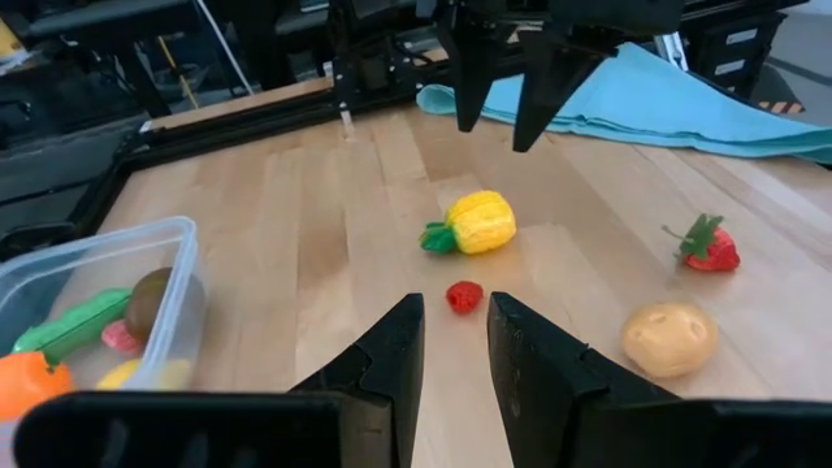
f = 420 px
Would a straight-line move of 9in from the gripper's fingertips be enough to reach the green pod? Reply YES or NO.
NO
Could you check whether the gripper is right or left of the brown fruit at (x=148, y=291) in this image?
right
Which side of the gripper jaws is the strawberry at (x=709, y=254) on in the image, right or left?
right
